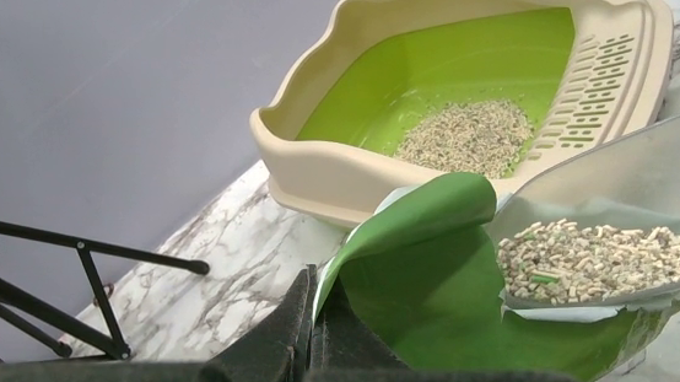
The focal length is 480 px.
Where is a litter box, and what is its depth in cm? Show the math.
Position in the image: (578, 55)
Opposite edges: (253, 132), (671, 42)
Apparent size = sqrt((671 - 253)^2 + (132 - 42)^2) = 428 px
Real size ≈ 35.5 cm
Depth = focal length * real size / apparent size = 480 * 35.5 / 428 = 39.8 cm
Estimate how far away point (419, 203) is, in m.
0.128
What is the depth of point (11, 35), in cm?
55.0
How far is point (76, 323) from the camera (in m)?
0.547
